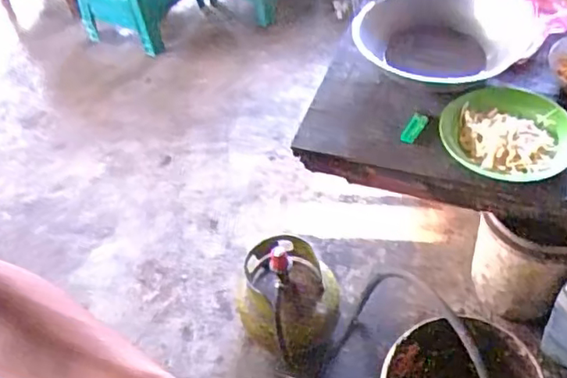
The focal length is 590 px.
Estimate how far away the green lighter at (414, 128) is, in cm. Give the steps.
Endpoints: (423, 114), (403, 142)
Physical size ≈ 5.9 cm
Size in pixels = sqrt((423 - 403)^2 + (142 - 114)^2) = 34 px
Distance = focal length * physical size / size in pixels = 590 * 5.9 / 34 = 102.4 cm
